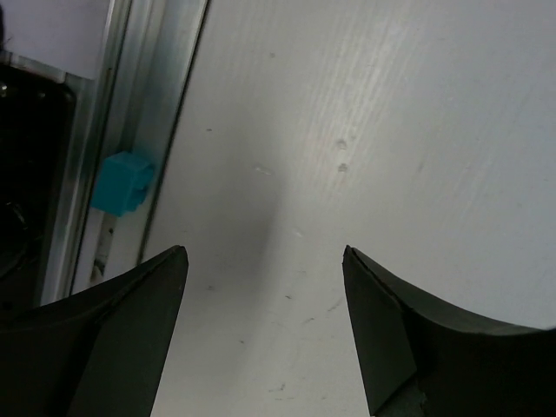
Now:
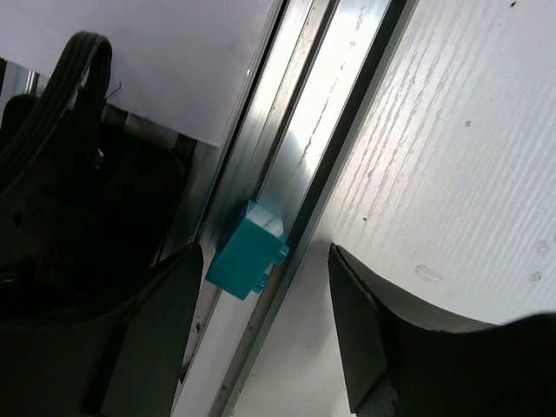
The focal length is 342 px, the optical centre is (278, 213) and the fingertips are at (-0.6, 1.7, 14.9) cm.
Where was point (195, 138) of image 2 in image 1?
[79, 75]
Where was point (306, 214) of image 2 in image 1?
[169, 132]
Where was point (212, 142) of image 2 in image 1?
[91, 77]
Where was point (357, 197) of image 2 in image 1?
[200, 113]
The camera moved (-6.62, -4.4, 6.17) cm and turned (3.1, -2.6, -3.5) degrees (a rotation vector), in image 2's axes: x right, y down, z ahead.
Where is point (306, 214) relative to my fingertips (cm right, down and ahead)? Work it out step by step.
Match in image 1: (169, 132)
Lens distortion: small
Corrected for the turn = (169, 132) rotated by (-3.1, 2.6, 3.5) degrees = (191, 146)
Disparity in x = 191 − 306 = -115 px
Pixels from centre = 191 − 278 = -87 px
Depth = (focal length × move right − pixels from centre × move ahead) ÷ disparity = (342 × (-6.62) − (-87) × 6.17) ÷ (-115) = (-2264.04 − (-536.79)) ÷ (-115) = -1727.25 ÷ (-115) = 15.0 cm
Right of the camera = (x − centre x) × depth ÷ focal length = (306 − 278) × 15.0 ÷ 342 = 1.2 cm
Down from the camera = (y − centre y) × depth ÷ focal length = (214 − 213) × 15.0 ÷ 342 = 0.0 cm
Offset = (right, down, depth) − fingertips = (1.2, 0.0, 15.0) − (-0.6, 1.7, 14.9) = (1.8, -1.7, 0.1) cm
Between the fingers? maybe
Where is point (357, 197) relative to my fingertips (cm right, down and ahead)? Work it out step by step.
Match in image 1: (200, 113)
Lens distortion: small
Corrected for the turn = (200, 113) rotated by (-3.1, 2.6, 3.5) degrees = (223, 130)
Disparity in x = 223 − 357 = -134 px
Pixels from centre = 223 − 278 = -55 px
Depth = (focal length × move right − pixels from centre × move ahead) ÷ disparity = (342 × (-6.62) − (-55) × 6.17) ÷ (-134) = (-2264.04 − (-339.35)) ÷ (-134) = -1924.69 ÷ (-134) = 14.4 cm
Right of the camera = (x − centre x) × depth ÷ focal length = (357 − 278) × 14.4 ÷ 342 = 3.3 cm
Down from the camera = (y − centre y) × depth ÷ focal length = (197 − 213) × 14.4 ÷ 342 = -0.7 cm
Offset = (right, down, depth) − fingertips = (3.3, -0.7, 14.4) − (-0.6, 1.7, 14.9) = (3.9, -2.4, -0.5) cm
Between the fingers? no
